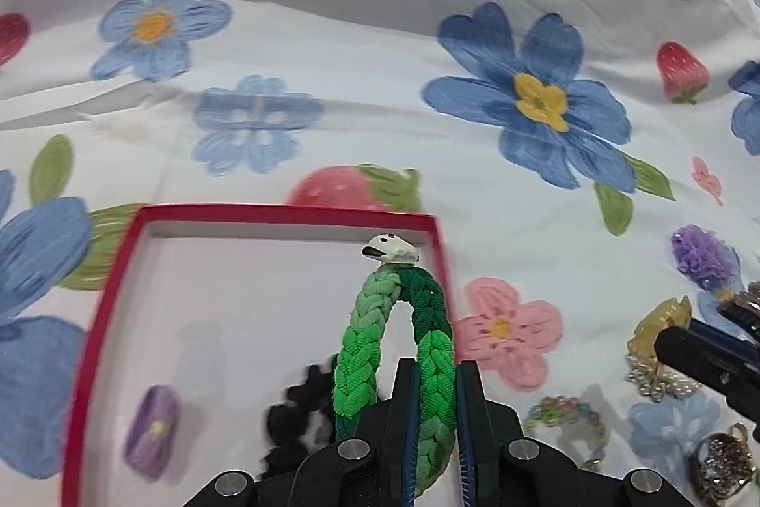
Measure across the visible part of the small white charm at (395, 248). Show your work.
Real size ≈ 1.8 cm
Edges: (364, 247), (416, 250)
Size in the image = √((416 − 364)² + (250 − 247)²) = 52 px
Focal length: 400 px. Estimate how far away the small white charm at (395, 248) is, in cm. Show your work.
Distance from the camera = focal length × real size / size in the image = 400 × 1.8 / 52 = 13.8 cm
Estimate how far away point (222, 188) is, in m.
0.275
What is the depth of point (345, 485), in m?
0.072
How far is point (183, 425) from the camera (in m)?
0.175
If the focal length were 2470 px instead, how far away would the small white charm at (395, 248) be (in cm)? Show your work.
Distance from the camera = focal length × real size / size in the image = 2470 × 1.8 / 52 = 85.5 cm
